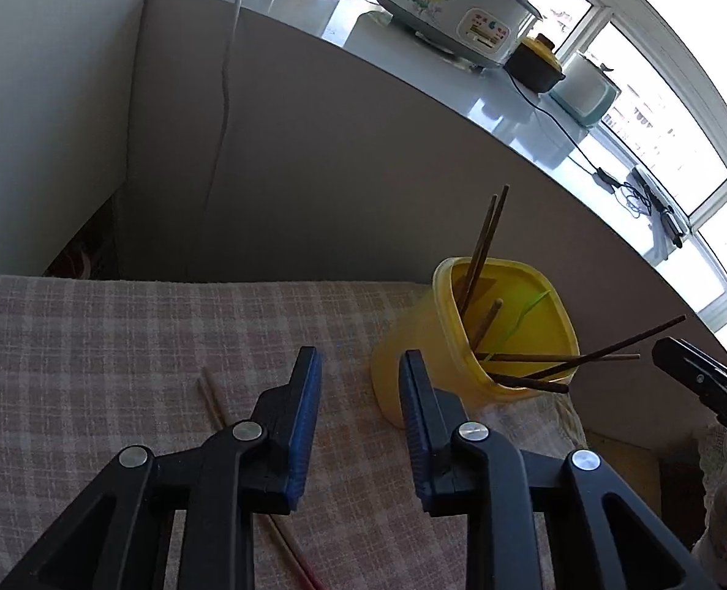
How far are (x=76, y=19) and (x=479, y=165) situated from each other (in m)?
0.432

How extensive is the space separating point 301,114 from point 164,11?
204mm

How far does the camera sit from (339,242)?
18.79 inches

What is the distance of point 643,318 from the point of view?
478 millimetres

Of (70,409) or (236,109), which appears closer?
(70,409)

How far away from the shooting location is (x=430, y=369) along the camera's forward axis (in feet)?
0.871

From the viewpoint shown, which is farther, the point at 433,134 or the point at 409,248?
the point at 409,248

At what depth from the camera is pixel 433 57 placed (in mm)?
429

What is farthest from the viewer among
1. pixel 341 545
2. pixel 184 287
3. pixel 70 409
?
pixel 184 287

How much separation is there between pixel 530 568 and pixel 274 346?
29.6cm

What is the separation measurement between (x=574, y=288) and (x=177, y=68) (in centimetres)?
57.0

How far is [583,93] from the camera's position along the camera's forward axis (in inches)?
27.46

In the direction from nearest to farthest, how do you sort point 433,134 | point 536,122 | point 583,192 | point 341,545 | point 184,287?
point 341,545, point 184,287, point 433,134, point 583,192, point 536,122

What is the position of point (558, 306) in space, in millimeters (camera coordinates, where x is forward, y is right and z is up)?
(313, 178, -13)

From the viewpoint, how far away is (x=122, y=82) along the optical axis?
1.080 feet

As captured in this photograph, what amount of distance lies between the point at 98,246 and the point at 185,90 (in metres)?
0.339

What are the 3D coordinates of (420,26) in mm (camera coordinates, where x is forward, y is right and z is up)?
(432, 83, 377)

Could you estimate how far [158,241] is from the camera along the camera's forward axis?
549mm

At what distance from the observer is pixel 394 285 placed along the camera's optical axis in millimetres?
430

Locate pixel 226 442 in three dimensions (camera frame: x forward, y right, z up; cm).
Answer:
(7.6, -3.0, -3.3)

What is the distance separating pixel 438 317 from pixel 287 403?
17.3cm

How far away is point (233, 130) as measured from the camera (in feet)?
1.256

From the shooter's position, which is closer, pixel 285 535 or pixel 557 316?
pixel 285 535
